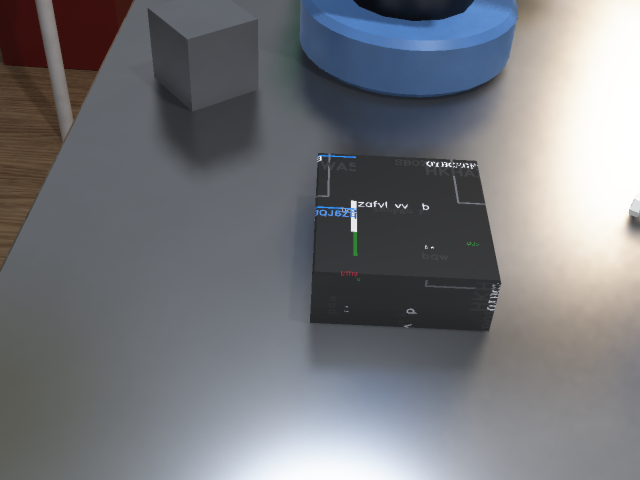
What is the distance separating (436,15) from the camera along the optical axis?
462 millimetres

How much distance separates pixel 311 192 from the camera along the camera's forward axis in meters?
0.398

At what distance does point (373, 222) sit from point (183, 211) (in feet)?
0.314

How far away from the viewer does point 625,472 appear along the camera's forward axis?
0.940 ft

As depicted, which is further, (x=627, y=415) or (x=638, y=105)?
(x=638, y=105)

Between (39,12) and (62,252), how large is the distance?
1.236 meters

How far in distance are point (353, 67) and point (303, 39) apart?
0.047 m

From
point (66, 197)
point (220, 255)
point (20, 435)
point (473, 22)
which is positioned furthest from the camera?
point (473, 22)

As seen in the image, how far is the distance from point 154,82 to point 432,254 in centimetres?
21.9

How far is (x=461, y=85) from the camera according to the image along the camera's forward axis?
0.465 m

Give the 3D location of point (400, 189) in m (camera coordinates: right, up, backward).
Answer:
(0.034, 0.022, -0.356)

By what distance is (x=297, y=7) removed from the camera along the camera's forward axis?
54.6 cm

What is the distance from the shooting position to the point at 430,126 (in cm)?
44.5

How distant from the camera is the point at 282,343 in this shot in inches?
12.77

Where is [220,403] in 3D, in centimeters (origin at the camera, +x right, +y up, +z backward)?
(-3.6, -5.9, -30.1)

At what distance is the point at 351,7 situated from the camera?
0.471 metres

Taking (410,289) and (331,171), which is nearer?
(410,289)
